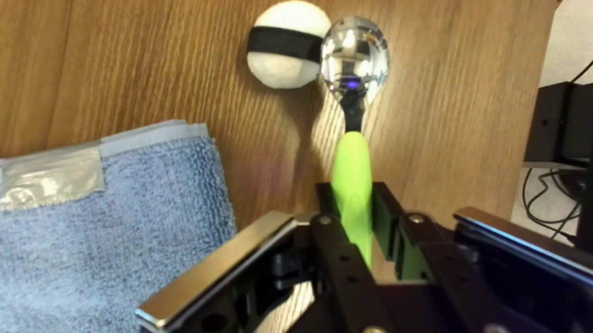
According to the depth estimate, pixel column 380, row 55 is 169mm from the camera.
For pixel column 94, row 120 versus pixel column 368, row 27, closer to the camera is pixel column 368, row 27.
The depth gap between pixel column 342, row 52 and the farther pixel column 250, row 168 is 51mm.
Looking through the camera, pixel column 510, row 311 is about 75mm away.
